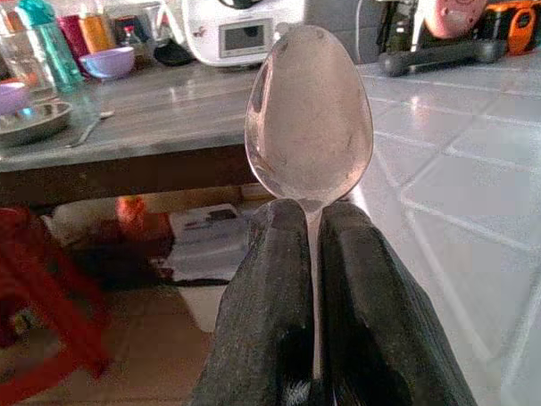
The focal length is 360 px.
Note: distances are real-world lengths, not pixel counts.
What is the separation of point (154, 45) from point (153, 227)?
0.55 m

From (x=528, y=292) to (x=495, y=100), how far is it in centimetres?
34.0

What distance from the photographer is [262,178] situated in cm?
12.7

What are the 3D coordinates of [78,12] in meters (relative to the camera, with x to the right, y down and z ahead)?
(-0.551, -0.544, 1.020)

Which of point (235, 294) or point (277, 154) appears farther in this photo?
point (277, 154)

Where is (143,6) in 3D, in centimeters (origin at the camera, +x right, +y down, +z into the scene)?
(-35.4, -54.6, 99.0)

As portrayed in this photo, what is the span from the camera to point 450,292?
0.637 ft

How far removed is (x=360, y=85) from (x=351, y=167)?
2.8 centimetres

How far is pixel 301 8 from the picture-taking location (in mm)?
756

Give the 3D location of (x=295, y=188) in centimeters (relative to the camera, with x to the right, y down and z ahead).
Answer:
(0.8, -0.5, 12.3)

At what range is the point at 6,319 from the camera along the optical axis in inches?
43.10

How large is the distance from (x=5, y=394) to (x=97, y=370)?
7.88 inches

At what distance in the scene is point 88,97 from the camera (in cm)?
78.0

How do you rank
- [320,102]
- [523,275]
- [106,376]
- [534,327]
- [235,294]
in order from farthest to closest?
[106,376] > [523,275] > [534,327] > [320,102] > [235,294]

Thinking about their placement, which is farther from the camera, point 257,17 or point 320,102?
point 257,17

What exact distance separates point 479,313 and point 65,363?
1.04 metres

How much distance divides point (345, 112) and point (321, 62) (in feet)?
0.06

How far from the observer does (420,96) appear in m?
0.49

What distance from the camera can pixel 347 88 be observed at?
0.12 metres

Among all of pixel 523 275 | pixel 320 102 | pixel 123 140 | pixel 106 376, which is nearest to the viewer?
pixel 320 102

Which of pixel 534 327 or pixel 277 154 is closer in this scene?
pixel 277 154

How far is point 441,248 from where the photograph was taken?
22.6 cm

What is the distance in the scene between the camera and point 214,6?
797mm
